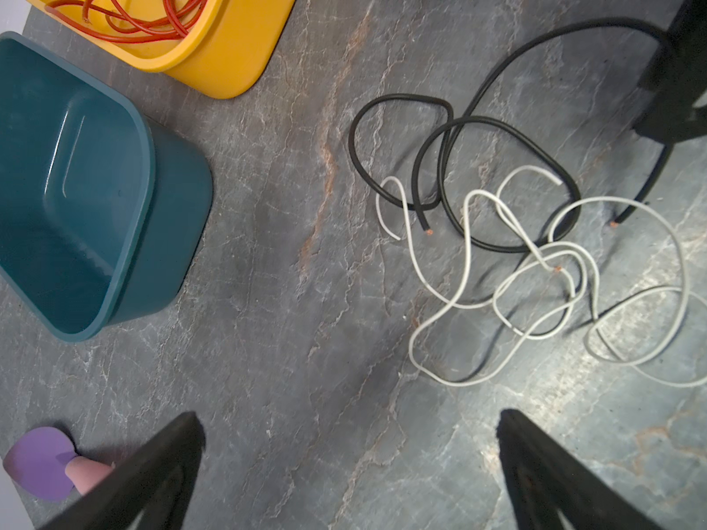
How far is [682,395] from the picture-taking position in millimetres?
147

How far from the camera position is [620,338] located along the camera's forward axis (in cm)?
15.4

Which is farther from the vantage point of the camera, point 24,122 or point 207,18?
point 24,122

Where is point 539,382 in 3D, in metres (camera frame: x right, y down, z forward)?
(0.100, 0.059, 0.166)

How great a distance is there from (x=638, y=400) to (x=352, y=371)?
149 millimetres

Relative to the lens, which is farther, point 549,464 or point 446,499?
point 446,499

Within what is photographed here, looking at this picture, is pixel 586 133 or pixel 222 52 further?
pixel 222 52

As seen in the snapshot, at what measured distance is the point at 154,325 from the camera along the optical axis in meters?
0.27

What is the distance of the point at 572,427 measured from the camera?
0.16 metres

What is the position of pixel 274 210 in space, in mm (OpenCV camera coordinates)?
(-59, -39, 221)

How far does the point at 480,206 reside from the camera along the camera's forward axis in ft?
0.57

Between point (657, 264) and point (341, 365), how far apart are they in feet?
0.58

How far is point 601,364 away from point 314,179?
0.632 feet

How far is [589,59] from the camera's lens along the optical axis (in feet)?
0.52

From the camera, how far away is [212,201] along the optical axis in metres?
0.24

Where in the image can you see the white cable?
(451, 381)

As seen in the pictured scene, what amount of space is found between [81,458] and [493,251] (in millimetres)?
415

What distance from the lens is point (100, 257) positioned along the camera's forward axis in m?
0.28
